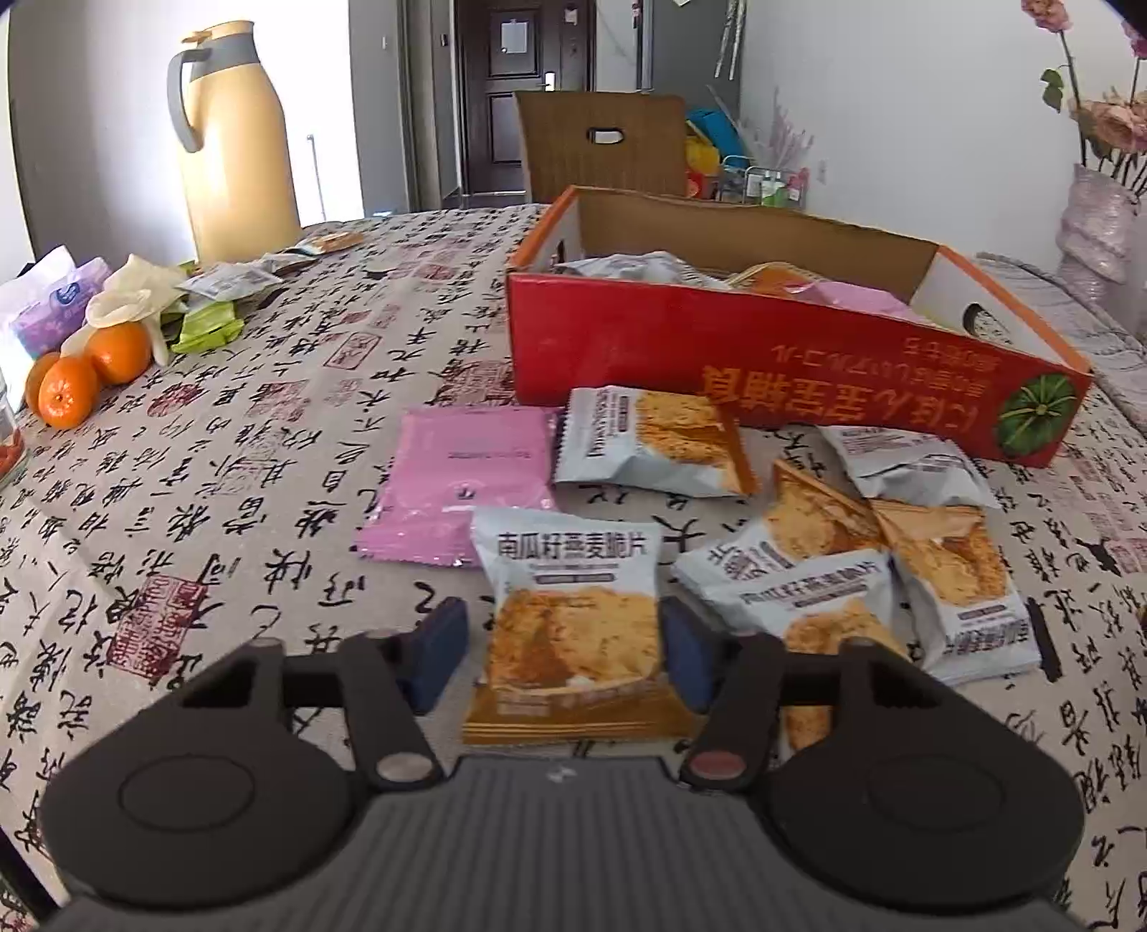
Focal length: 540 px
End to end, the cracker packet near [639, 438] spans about 2.9 inches.
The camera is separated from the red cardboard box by 8.5 inches.
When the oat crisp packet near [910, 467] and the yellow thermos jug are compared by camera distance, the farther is the yellow thermos jug.
